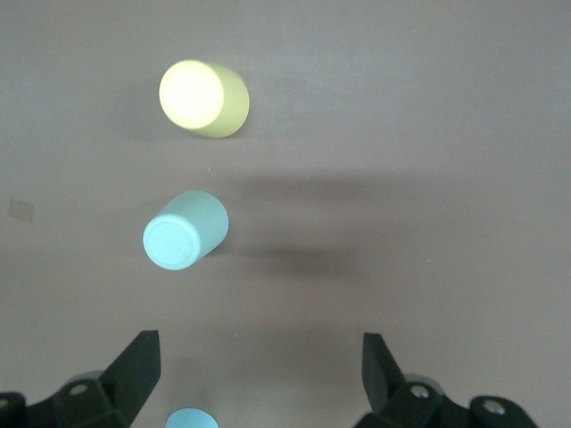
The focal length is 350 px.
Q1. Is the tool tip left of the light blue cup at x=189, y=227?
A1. No

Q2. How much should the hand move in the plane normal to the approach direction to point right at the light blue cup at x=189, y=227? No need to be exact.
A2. 8 cm to the left; 3 cm up

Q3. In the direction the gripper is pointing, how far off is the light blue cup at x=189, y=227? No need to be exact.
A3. 16 cm

